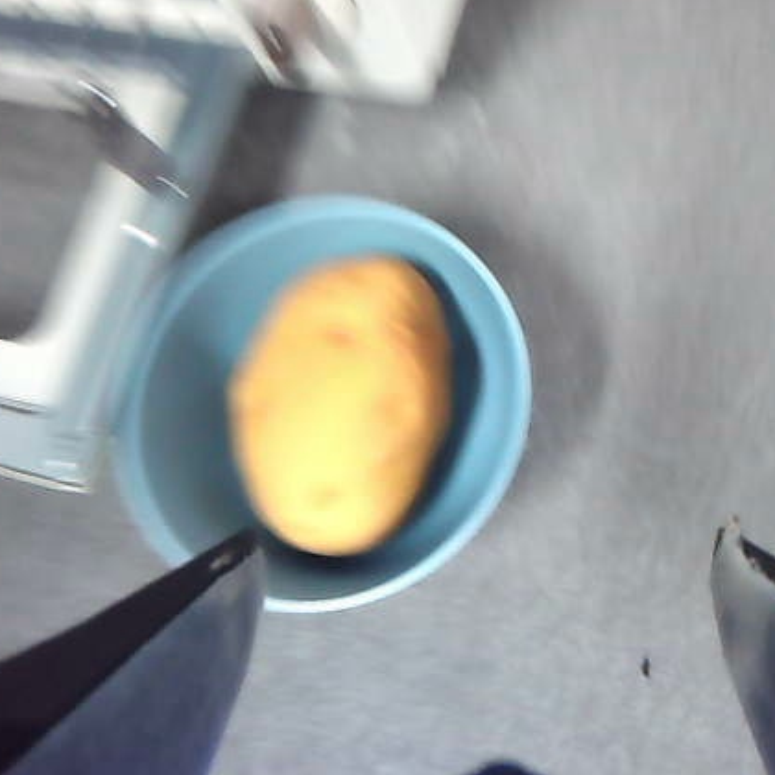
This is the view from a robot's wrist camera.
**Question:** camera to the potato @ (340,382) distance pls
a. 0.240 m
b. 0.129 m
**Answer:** a

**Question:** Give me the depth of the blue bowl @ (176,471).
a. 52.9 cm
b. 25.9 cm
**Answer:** b

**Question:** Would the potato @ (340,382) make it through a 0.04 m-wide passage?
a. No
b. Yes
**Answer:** a

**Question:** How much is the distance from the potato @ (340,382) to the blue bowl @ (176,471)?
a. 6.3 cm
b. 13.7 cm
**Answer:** a

